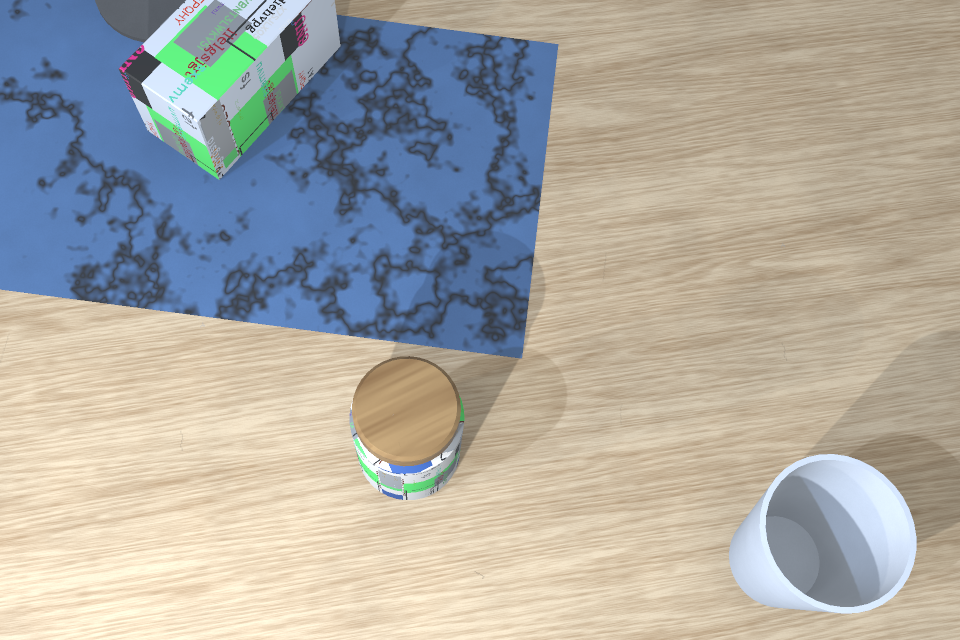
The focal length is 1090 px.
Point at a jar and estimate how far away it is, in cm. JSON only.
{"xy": [407, 427], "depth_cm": 54.5}
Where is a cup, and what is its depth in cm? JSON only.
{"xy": [825, 539], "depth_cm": 61.9}
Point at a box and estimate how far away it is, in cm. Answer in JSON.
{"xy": [227, 72], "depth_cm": 63.9}
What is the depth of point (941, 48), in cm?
75.8
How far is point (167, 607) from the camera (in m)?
0.606
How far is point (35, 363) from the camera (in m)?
0.650
